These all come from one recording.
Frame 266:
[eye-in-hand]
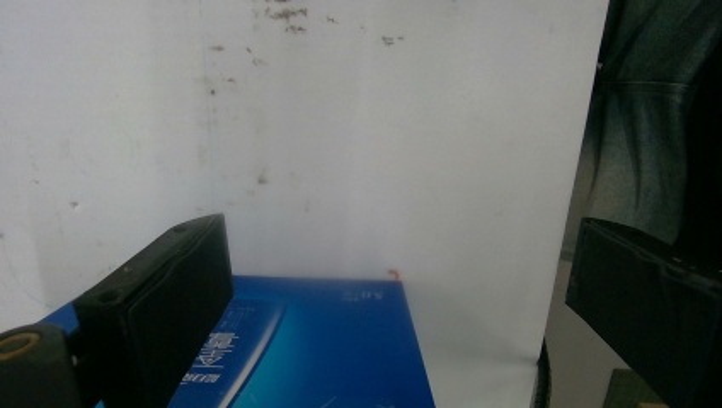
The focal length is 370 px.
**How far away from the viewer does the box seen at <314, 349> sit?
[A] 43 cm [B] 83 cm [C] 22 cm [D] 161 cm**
C

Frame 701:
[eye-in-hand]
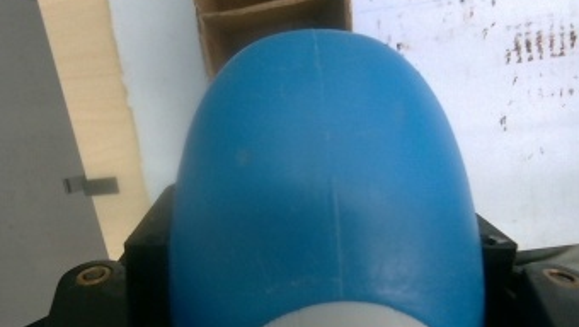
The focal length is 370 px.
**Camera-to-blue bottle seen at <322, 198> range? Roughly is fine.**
6 cm.

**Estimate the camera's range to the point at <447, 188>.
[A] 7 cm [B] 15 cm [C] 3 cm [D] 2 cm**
A

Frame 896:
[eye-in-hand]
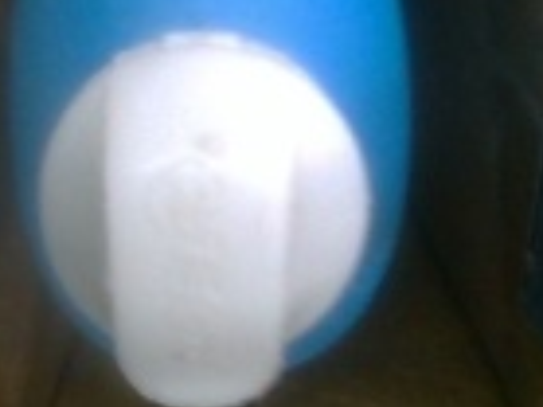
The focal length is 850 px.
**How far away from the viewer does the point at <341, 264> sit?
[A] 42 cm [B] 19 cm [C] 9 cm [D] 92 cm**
C

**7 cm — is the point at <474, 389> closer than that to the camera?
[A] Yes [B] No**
B

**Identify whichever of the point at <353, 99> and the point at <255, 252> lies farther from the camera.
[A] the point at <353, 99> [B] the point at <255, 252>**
A

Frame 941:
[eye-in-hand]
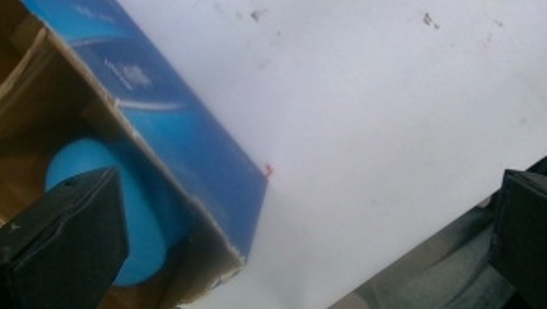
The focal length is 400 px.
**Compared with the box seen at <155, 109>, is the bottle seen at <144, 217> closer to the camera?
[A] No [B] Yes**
B

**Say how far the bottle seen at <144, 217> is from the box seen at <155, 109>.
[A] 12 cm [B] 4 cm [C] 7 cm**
C

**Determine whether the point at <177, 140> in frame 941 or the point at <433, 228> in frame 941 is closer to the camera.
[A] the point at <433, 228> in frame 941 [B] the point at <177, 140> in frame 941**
B

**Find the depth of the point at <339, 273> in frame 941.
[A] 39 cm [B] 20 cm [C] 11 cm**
A

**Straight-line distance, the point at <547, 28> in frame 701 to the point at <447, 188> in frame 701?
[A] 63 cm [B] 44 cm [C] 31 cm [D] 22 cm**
B

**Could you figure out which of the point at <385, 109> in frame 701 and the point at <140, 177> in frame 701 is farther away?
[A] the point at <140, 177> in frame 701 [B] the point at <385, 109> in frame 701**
A

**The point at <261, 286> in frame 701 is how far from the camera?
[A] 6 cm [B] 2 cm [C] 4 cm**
A

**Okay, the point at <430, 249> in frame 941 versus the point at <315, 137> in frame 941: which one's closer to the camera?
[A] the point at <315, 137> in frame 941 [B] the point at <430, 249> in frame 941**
A

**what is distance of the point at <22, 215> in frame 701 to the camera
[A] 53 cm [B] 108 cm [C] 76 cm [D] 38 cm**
B

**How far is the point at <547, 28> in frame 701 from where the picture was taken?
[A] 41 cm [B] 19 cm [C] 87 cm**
A

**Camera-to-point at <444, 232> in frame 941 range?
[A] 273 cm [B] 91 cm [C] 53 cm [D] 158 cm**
C

